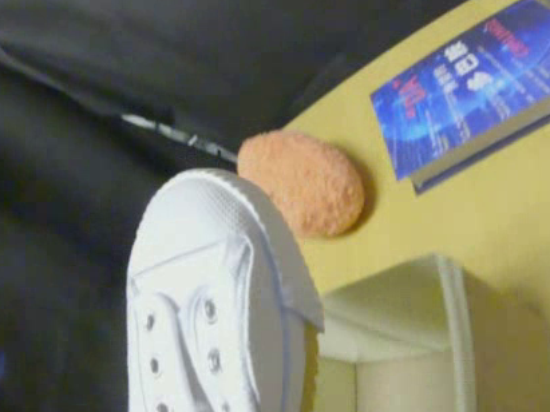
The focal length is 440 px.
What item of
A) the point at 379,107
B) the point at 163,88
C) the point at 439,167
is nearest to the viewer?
the point at 439,167

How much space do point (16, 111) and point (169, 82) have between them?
0.295m

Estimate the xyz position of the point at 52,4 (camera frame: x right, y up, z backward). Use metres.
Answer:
(-0.387, 0.445, -0.646)

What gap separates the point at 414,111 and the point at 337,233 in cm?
18.8

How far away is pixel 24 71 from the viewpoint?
0.745 m

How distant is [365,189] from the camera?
1.794 ft

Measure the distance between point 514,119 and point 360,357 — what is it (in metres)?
0.299

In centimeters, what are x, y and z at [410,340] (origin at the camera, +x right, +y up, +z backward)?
(10.8, -11.7, -31.8)

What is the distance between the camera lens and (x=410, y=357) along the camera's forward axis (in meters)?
0.350

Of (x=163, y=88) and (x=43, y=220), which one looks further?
(x=163, y=88)

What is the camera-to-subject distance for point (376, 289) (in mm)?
244

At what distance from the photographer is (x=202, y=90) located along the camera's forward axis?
32.76 inches

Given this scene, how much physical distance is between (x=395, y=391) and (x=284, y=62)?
66.7 cm

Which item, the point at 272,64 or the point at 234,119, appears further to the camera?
the point at 234,119

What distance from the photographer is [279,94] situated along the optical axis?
844 millimetres

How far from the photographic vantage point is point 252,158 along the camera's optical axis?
1.831 ft

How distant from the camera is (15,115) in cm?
69.5
